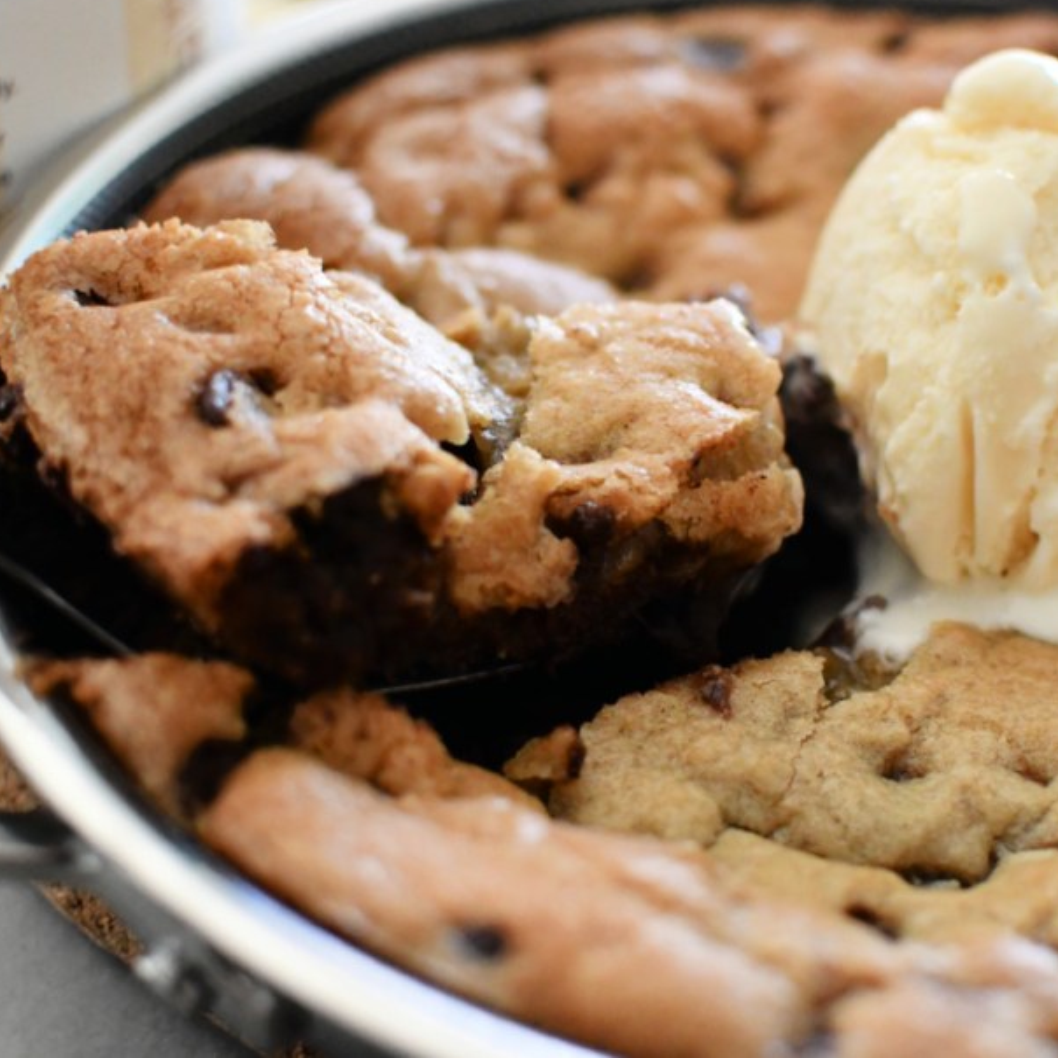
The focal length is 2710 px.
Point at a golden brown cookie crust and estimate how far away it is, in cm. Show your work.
Location: (384, 451)
Endpoints: (4, 379), (801, 515)
Span in the image = √((801 − 4)² + (515 − 379)²) = 809 px
True span ≈ 7.7 cm
Depth = focal length × true span ÷ span in the image = 2710 × 7.7 ÷ 809 = 25.8 cm
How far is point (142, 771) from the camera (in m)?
0.244
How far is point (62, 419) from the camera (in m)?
0.254
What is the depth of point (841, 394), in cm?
29.8
